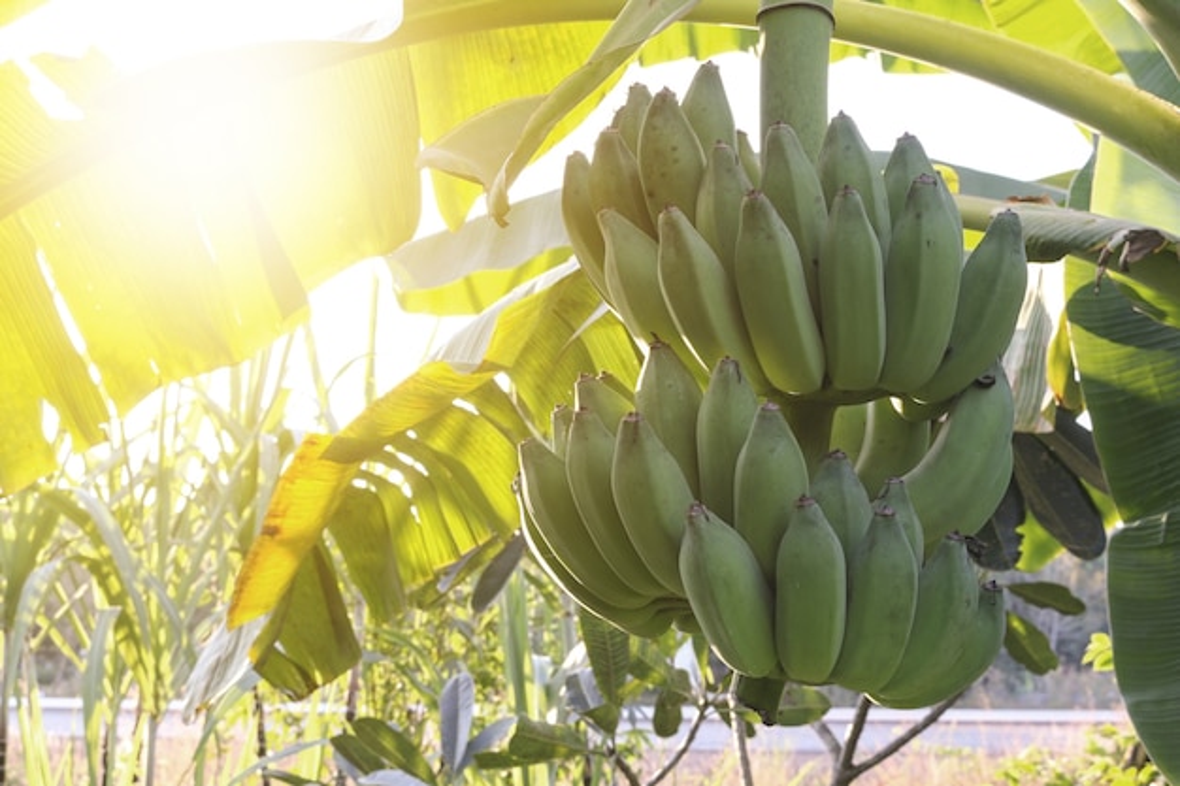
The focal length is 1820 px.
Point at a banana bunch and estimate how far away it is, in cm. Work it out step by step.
Position in the image: (770, 530)
Edge pixels: (521, 462), (999, 590)
Size in the image = sqrt((999 - 521)^2 + (590 - 462)^2) = 495 px
True size: about 27.0 cm
Depth = focal length * true size / size in the image = 1820 * 27.0 / 495 = 99.3 cm
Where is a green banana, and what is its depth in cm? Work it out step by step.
Position in the image: (920, 287)
Edge pixels: (909, 391), (934, 176)
Size in the image = sqrt((934 - 909)^2 + (391 - 176)^2) = 216 px
True size: about 12.1 cm
Depth = focal length * true size / size in the image = 1820 * 12.1 / 216 = 102.0 cm
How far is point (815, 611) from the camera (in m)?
0.96
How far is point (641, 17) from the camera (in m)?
0.99
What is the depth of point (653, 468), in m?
0.98
